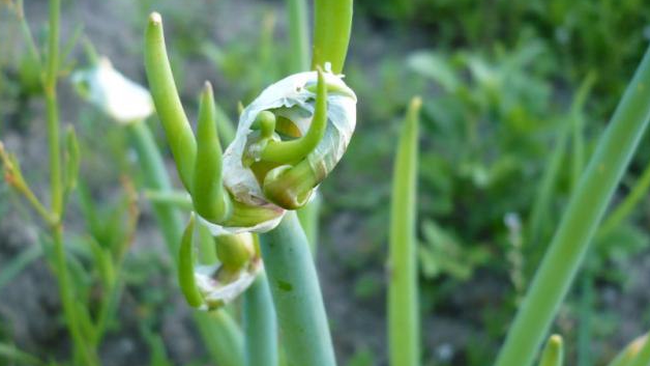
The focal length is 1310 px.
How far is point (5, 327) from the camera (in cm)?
56.3
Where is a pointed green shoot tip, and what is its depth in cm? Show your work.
Pixel: (168, 100)
Opposite edges: (151, 12), (190, 187)
Size in the image = sqrt((190 - 151)^2 + (187 - 12)^2) = 179 px
Real size: about 4.2 cm
Depth = focal length * real size / size in the image = 1310 * 4.2 / 179 = 30.7 cm
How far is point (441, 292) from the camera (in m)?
0.60
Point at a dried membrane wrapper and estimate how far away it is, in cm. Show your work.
Pixel: (301, 115)
Opposite edges: (210, 229), (341, 78)
Size in the image = sqrt((341 - 210)^2 + (229 - 78)^2) = 200 px
Real size: about 4.8 cm
Depth = focal length * real size / size in the image = 1310 * 4.8 / 200 = 31.4 cm
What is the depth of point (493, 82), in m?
0.62
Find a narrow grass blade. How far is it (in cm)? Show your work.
Pixel: (555, 170)
Opposite edges: (530, 241), (590, 75)
Size in the image = sqrt((590 - 530)^2 + (241 - 75)^2) = 177 px
Real size: about 7.5 cm
Depth = focal length * real size / size in the image = 1310 * 7.5 / 177 = 55.5 cm
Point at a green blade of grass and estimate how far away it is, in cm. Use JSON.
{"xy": [641, 184], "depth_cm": 51.1}
